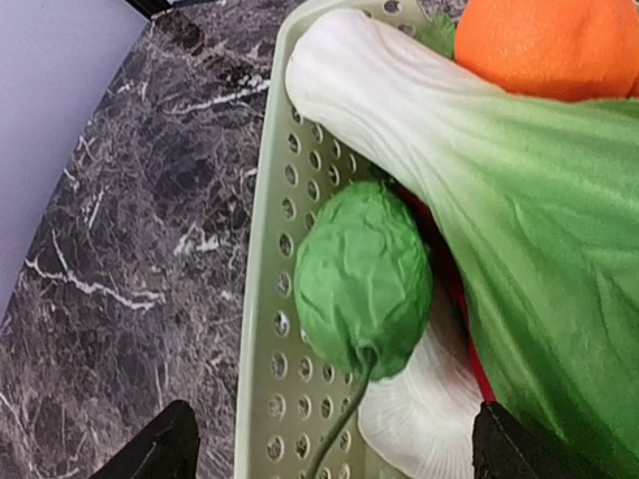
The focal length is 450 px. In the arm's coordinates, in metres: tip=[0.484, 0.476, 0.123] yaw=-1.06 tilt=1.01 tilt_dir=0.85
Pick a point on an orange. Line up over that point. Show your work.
Orange: pixel (549, 27)
Spot straight below the gripper: (428, 419)
Gap right in the image ~ 0.071 m
Gap up in the image ~ 0.107 m
Image right, in the arm's axes = (cos(yaw), sin(yaw)) = (cos(-1.06), sin(-1.06)) = (0.489, -0.872)
Image up, in the arm's axes = (-sin(yaw), cos(yaw)) = (0.872, 0.489)
Move = gap right * image right + gap up * image up = 0.071 * (0.489, -0.872) + 0.107 * (0.872, 0.489) = (0.128, -0.010) m
New position = tip + move = (0.484, 0.476) + (0.128, -0.010) = (0.612, 0.466) m
Distance to move = sqrt(0.128**2 + (-0.010)**2) = 0.128 m
Lined up to begin with (within 0.02 m)? 0.128 >= 0.02, so no
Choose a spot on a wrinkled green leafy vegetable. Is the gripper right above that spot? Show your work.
Wrinkled green leafy vegetable: pixel (362, 272)
Spot straight below the gripper: (428, 419)
Gap right in the image ~ 0.008 m (measured parallel to the ground, though from here the point appears left of the landing spot)
Gap up in the image ~ 0.035 m
Image right, in the arm's axes = (cos(yaw), sin(yaw)) = (cos(-1.06), sin(-1.06)) = (0.489, -0.872)
Image up, in the arm's axes = (-sin(yaw), cos(yaw)) = (0.872, 0.489)
Move = gap right * image right + gap up * image up = 0.008 * (0.489, -0.872) + 0.035 * (0.872, 0.489) = (0.034, 0.010) m
New position = tip + move = (0.484, 0.476) + (0.034, 0.010) = (0.518, 0.486) m
Distance to move = sqrt(0.034**2 + 0.010**2) = 0.035 m
Lined up (within 0.02 m)? 0.035 >= 0.02, so no
